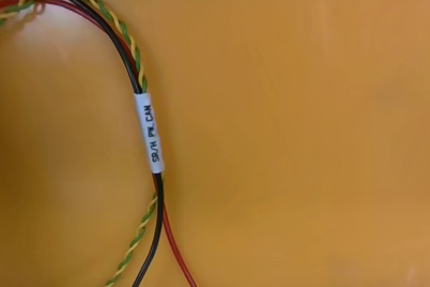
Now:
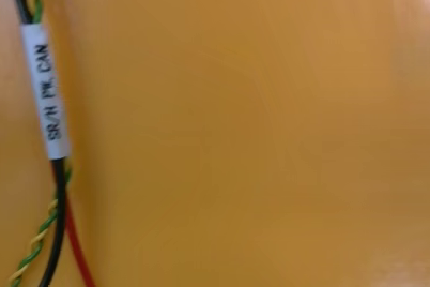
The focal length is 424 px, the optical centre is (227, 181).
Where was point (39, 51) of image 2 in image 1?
[146, 109]
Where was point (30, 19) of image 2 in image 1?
[140, 91]
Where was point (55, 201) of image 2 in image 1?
[154, 200]
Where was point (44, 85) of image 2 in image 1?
[149, 129]
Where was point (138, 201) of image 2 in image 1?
[207, 198]
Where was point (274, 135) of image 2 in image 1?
[293, 151]
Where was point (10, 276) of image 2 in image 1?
[126, 251]
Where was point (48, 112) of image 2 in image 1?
[152, 145]
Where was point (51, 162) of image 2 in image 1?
[153, 175]
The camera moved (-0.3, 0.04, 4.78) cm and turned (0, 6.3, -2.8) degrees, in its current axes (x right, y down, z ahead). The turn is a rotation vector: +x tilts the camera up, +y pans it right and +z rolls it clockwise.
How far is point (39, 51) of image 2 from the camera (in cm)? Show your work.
Match in image 1: (146, 109)
Lens distortion: small
With the camera's turn undone = (146, 109) rotated by (0, -6.3, 2.8) degrees = (100, 102)
Parallax in x = 100 - 39 = 61 px
Pixels from centre = 100 - 227 = -127 px
Depth = (focal length × move right - pixels from centre × move ahead) / parallax = (424 × (-0.3) - (-127) × 4.78) / 61 = (-127.2 - (-607.06)) / 61 = 479.86 / 61 = 7.9 cm
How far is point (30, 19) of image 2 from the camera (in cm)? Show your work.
Match in image 1: (140, 91)
Lens distortion: small
With the camera's turn undone = (140, 91) rotated by (0, -6.3, 2.8) degrees = (95, 83)
Parallax in x = 95 - 30 = 65 px
Pixels from centre = 95 - 227 = -132 px
Depth = (focal length × move right - pixels from centre × move ahead) / parallax = (424 × (-0.3) - (-132) × 4.78) / 65 = (-127.2 - (-630.96)) / 65 = 503.76 / 65 = 7.8 cm
